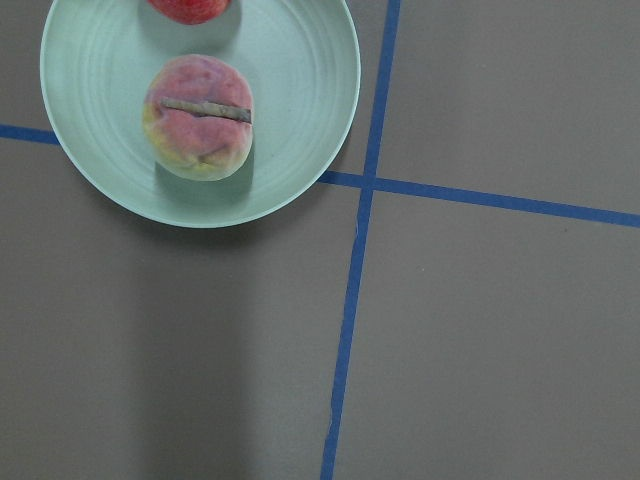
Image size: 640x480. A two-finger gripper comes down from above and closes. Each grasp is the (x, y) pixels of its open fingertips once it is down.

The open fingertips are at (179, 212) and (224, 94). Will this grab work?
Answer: No

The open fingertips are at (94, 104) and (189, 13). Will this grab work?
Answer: No

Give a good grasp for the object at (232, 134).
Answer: [[157, 168], [250, 76]]

